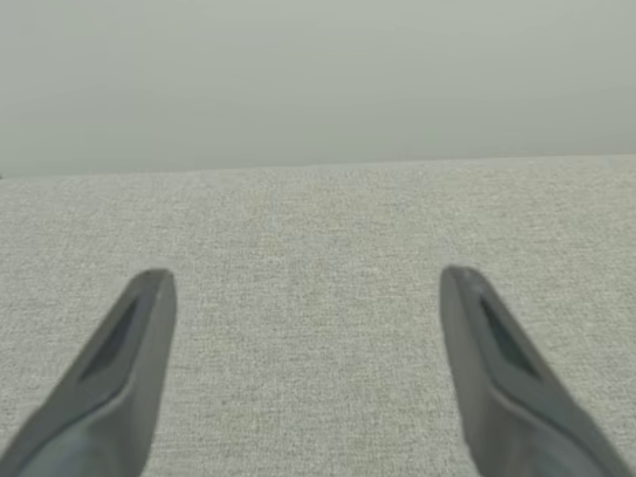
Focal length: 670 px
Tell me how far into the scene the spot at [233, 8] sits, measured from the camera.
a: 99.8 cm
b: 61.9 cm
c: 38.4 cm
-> b
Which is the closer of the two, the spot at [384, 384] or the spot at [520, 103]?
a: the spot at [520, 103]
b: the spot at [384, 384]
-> b
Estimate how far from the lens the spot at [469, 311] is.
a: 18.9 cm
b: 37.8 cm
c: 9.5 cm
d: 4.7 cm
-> c
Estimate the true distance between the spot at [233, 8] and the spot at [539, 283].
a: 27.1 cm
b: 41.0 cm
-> b
